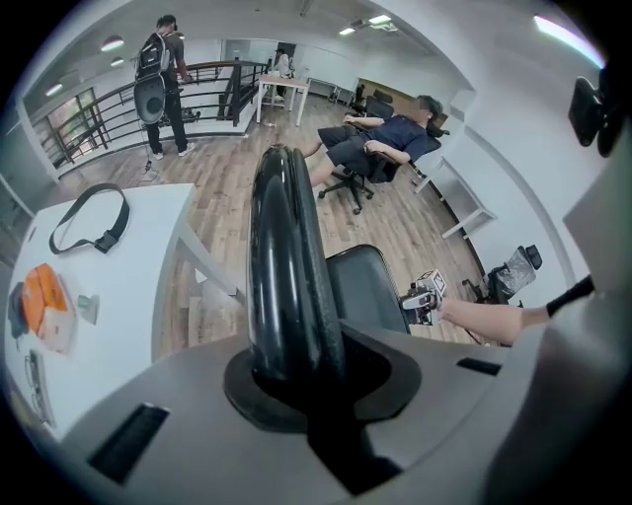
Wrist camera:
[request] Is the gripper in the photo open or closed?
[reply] It looks closed.
[request] When you look at this picture and think about how far things are from the camera, which would you say is nearer, the spot at pixel (432,189) or the office chair at (351,181)?
[reply] The office chair at (351,181).
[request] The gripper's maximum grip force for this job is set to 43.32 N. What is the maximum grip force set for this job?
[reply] 43.32 N
[request] How far back from the lens is the spot at pixel (215,233)? A rough figure will do.
[reply] 1.0 meters.
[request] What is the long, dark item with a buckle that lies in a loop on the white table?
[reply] It is a black strap, like a belt.
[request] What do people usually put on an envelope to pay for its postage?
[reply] A postage stamp
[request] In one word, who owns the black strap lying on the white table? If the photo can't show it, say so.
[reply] Unknown
[request] Compute the depth of the spot at pixel (406,170) in camera coordinates. A rough figure will do.
[reply] 2.6 meters.
[request] how far away is the spot at pixel (225,206) from the camera in this shot
A rough figure will do.
[reply] 1.1 meters.
